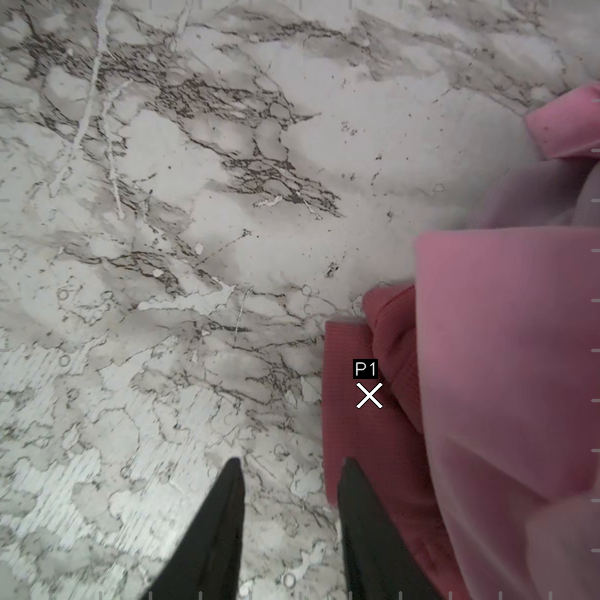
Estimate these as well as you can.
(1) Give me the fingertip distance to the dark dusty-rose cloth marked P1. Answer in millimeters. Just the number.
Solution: 62
